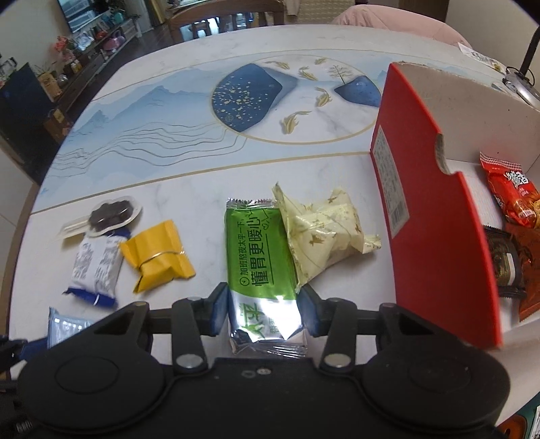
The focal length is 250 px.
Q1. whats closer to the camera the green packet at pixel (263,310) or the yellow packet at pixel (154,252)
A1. green packet

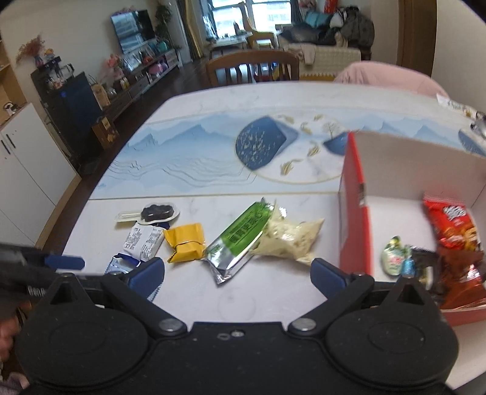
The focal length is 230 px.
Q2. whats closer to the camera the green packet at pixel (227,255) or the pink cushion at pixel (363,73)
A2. green packet

